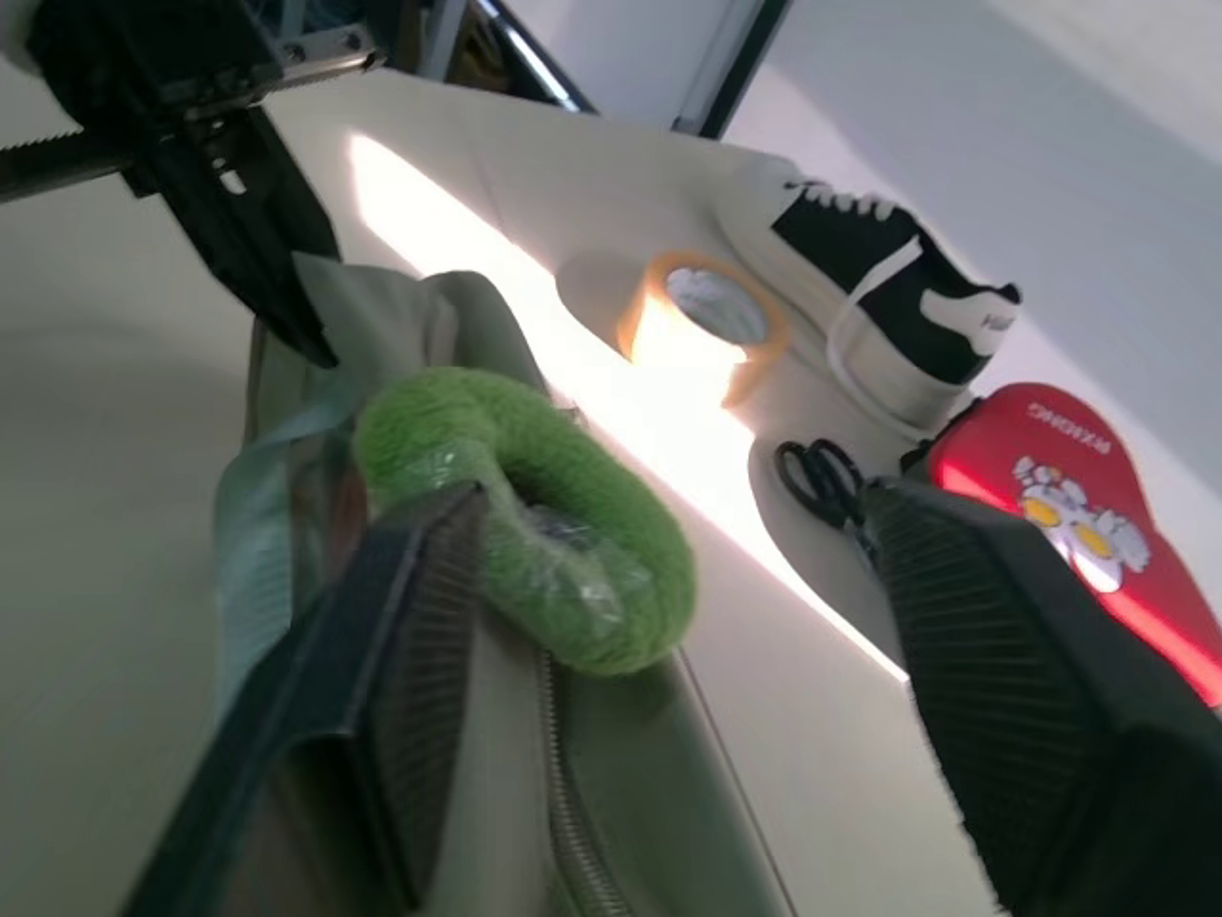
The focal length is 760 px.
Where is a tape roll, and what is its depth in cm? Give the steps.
Location: (718, 339)
Edges: (636, 291), (775, 359)
Apparent size = √((775 − 636)² + (359 − 291)²) = 155 px
Physical size ≈ 9.3 cm
Depth = focal length × physical size / apparent size = 760 × 9.3 / 155 = 45.6 cm
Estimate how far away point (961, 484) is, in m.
0.409
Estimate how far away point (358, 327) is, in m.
0.196
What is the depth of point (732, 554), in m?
0.402
